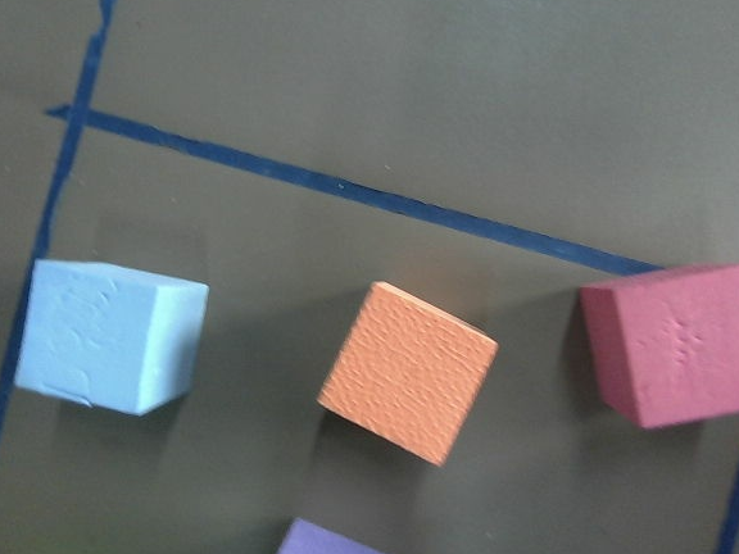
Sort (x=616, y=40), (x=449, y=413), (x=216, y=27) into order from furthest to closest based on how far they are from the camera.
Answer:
1. (x=216, y=27)
2. (x=616, y=40)
3. (x=449, y=413)

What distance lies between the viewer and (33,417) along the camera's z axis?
0.345 metres

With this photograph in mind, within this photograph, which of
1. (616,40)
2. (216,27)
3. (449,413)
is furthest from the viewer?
(216,27)

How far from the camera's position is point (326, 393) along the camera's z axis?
0.285 metres

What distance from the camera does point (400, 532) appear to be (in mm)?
323

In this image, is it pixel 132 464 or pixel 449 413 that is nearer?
pixel 449 413

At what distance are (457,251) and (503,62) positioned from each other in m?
0.107

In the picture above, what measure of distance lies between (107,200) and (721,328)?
32.6 cm

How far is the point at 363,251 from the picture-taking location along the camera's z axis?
0.326 m

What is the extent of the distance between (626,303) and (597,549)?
0.454 feet

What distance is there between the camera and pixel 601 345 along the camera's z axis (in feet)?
0.996

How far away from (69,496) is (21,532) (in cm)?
3.7

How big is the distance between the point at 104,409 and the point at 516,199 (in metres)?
0.258

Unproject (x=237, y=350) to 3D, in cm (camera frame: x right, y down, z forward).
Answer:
(-7.3, 4.1, 33.2)

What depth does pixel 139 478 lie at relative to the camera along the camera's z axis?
33.8 centimetres

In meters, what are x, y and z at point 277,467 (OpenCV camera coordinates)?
(-0.051, 0.105, 0.330)

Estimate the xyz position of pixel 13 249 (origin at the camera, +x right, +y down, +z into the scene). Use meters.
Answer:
(-0.204, -0.016, 0.346)

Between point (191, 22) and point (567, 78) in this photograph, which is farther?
point (191, 22)

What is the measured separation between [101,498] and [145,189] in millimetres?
177

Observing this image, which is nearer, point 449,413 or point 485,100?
point 449,413

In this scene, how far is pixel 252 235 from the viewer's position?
332 mm

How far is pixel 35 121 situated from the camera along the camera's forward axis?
347 mm

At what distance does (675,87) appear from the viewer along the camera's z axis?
311 mm
